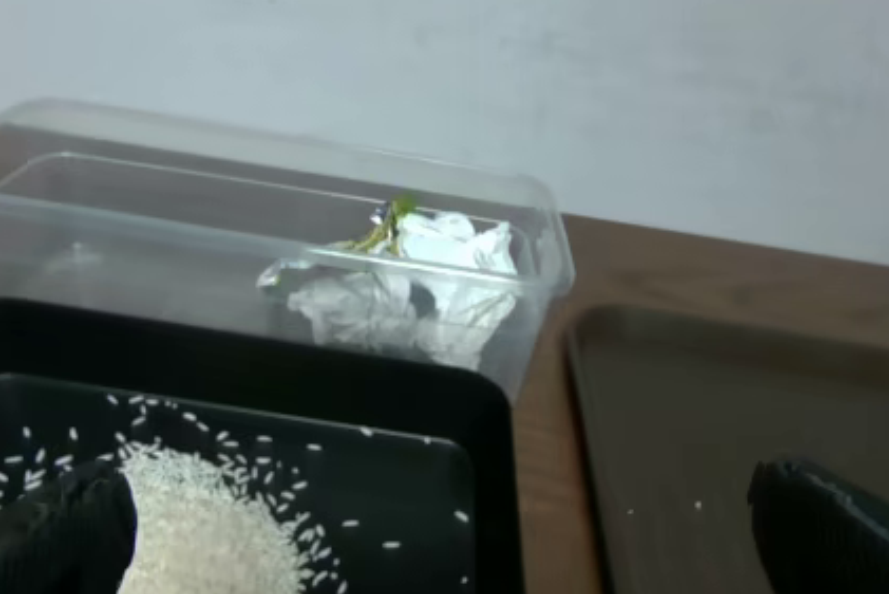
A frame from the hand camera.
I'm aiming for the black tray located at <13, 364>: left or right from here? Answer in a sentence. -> The black tray located at <13, 364> is positioned to the gripper's left.
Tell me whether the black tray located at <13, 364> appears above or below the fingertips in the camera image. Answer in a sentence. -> In the camera image, the black tray located at <13, 364> is above the fingertips.
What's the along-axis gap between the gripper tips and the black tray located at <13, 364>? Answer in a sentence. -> The black tray located at <13, 364> lies ahead of the gripper tips, along the gripper axis, by 21.0 centimeters.
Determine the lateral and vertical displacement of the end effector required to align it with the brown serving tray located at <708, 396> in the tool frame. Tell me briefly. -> Move 16.9 centimeters right and 19.7 centimeters down.
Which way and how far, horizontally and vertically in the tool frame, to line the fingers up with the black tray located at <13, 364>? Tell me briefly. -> You'd move 21.3 centimeters left and 12.9 centimeters down.
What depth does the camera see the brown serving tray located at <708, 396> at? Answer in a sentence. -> From the viewpoint of this photo, the brown serving tray located at <708, 396> is 42.7 centimeters away.
